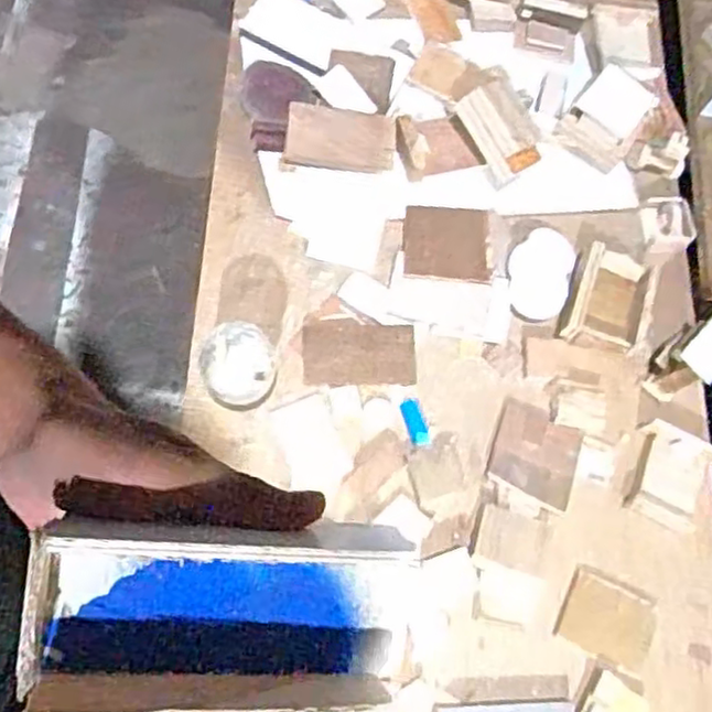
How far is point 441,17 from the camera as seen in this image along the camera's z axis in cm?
88.2

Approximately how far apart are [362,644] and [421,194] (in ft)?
1.889

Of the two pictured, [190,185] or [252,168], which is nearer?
[252,168]

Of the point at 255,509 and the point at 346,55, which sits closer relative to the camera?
the point at 255,509

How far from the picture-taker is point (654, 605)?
0.689 metres

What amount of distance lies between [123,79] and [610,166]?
1.349 metres

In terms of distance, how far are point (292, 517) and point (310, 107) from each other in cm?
59.2

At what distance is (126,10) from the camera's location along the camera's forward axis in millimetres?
1806

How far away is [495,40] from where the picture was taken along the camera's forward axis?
884 millimetres

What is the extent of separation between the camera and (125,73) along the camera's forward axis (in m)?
1.781

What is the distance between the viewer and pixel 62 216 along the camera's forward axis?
1603 mm

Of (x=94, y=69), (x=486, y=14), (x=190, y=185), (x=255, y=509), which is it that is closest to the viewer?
(x=255, y=509)

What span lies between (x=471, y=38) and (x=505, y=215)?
234 mm

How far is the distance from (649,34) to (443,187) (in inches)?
13.82

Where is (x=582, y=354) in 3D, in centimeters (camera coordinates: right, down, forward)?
(22.8, -0.2, 75.3)

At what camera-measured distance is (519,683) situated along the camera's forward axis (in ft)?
2.152

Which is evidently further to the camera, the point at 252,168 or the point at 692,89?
the point at 692,89

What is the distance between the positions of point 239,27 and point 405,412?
47.2cm

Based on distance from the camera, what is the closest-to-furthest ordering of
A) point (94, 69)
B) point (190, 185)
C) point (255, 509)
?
point (255, 509) < point (190, 185) < point (94, 69)

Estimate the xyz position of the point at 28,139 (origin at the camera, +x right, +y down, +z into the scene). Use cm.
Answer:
(-69.5, -45.9, 158.4)

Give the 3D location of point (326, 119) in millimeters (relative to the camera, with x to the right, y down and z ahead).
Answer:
(-31, -247, 781)

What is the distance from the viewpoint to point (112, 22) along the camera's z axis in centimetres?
179.5

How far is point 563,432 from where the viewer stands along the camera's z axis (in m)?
0.727
